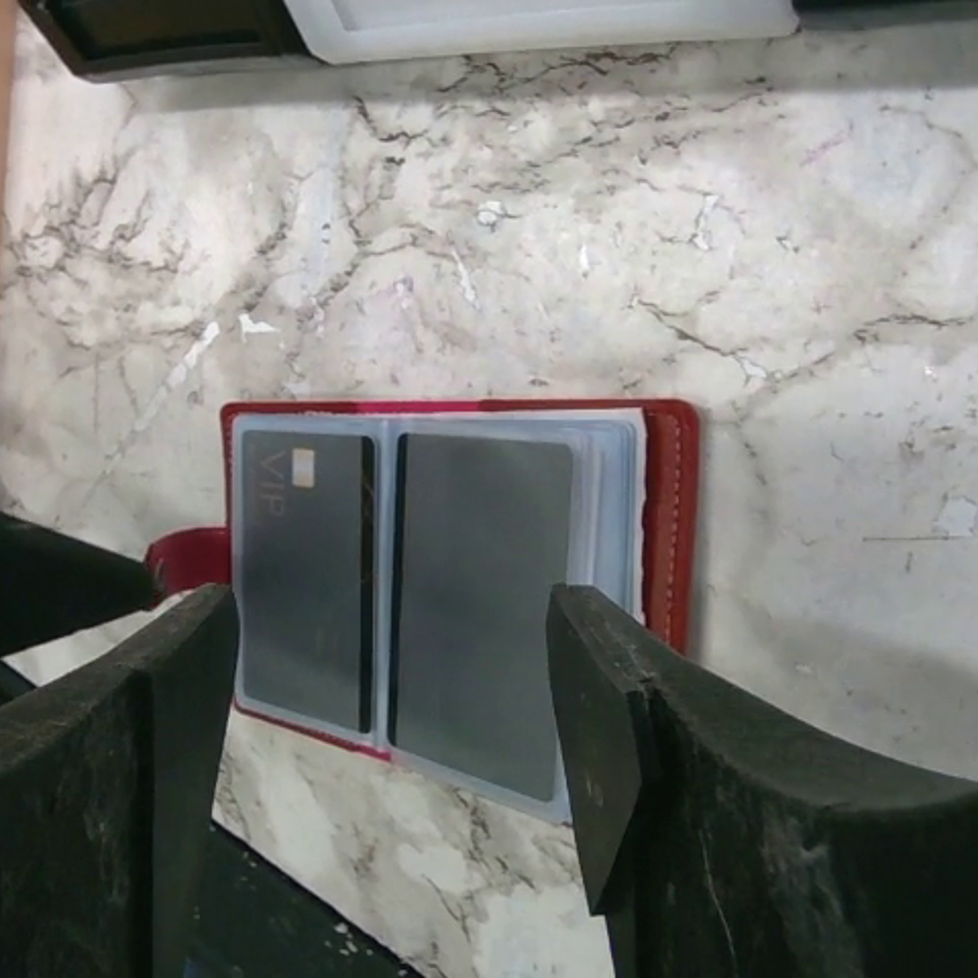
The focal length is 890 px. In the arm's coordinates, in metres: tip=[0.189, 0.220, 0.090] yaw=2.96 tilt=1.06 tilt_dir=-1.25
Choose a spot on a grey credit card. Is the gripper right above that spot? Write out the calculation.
Grey credit card: pixel (304, 490)
Going straight down, the gripper lands at: (590, 573)
Error right in the picture ≈ -0.095 m
Error up in the picture ≈ 0.019 m
Picture right, in the arm's axes = (cos(yaw), sin(yaw)) = (cos(2.96), sin(2.96)) = (-0.984, 0.181)
Picture up, in the arm's axes = (-sin(yaw), cos(yaw)) = (-0.181, -0.984)
Move = error right × picture right + error up × picture up = -0.095 × (-0.984, 0.181) + 0.019 × (-0.181, -0.984) = (0.090, -0.036) m
Goal = tip + move = (0.189, 0.220) + (0.090, -0.036) = (0.279, 0.184) m
Distance to move = √(0.090² + (-0.036)²) = 0.097 m
Lined up (within 0.02 m)? 0.097 ≥ 0.02, so no
